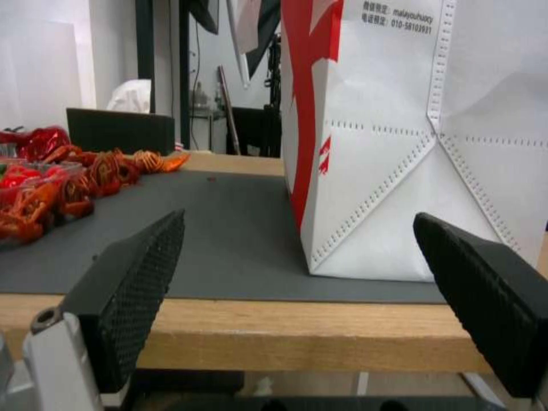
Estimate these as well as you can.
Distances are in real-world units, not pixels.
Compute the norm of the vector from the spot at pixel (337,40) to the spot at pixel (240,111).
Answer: ~2576 millimetres.
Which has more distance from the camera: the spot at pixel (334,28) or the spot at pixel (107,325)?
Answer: The spot at pixel (334,28).
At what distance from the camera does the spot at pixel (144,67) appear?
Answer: ~899 millimetres.
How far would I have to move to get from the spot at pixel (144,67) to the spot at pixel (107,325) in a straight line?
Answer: ~982 millimetres.
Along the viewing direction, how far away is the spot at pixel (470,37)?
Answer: ~209 millimetres.
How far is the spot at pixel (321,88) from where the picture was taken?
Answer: ~215 millimetres.
